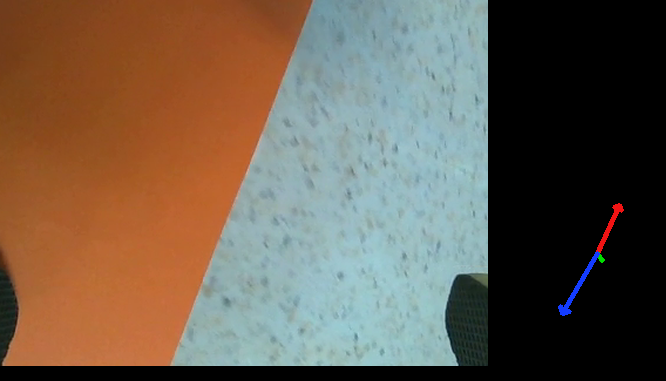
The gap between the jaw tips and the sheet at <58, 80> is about 2 in.
